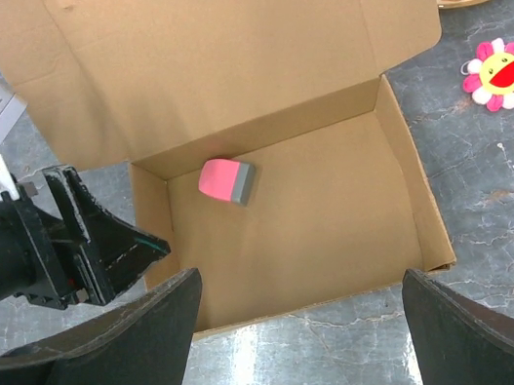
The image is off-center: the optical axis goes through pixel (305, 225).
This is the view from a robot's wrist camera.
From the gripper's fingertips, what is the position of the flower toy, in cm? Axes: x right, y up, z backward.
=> (18.9, 16.1, -21.3)
